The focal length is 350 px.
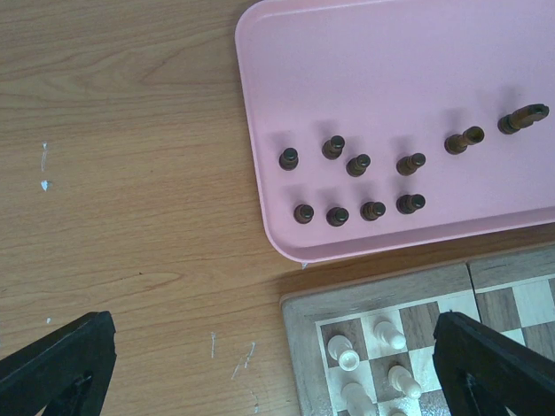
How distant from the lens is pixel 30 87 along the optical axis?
0.282 metres

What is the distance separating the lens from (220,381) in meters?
0.264

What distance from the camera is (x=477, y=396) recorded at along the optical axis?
80mm

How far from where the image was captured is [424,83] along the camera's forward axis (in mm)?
298

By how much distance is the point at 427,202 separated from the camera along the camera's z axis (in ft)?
0.940

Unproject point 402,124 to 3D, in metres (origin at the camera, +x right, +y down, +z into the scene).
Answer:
(0.105, -0.071, 0.293)

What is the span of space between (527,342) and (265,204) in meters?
0.221

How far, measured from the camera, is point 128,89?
0.286 meters

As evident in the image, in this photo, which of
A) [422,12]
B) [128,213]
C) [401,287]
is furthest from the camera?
[422,12]

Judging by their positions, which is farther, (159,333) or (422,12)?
(422,12)

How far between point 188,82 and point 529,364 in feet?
0.949

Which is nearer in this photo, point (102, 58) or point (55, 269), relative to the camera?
point (55, 269)

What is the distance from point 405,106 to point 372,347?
19.6cm

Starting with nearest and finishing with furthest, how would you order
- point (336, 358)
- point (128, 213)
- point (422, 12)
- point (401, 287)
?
point (336, 358) → point (401, 287) → point (128, 213) → point (422, 12)

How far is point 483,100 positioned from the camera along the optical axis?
0.299 meters

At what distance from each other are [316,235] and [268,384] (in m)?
0.121

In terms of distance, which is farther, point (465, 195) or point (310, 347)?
point (465, 195)

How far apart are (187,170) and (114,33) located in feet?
0.445

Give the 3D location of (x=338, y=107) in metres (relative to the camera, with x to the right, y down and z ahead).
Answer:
(0.051, -0.084, 0.292)

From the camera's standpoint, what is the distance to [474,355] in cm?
7.6

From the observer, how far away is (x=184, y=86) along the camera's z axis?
289 mm

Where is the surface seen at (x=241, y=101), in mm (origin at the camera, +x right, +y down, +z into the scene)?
(-30, -89, 290)

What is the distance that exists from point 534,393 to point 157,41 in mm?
325
